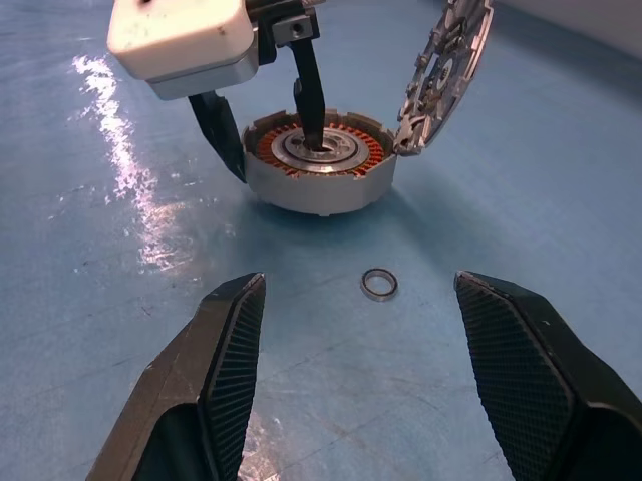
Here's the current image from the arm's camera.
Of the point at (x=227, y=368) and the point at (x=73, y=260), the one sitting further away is the point at (x=73, y=260).
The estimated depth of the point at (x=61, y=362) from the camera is 0.174 metres.
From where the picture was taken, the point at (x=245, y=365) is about 0.082 metres away.
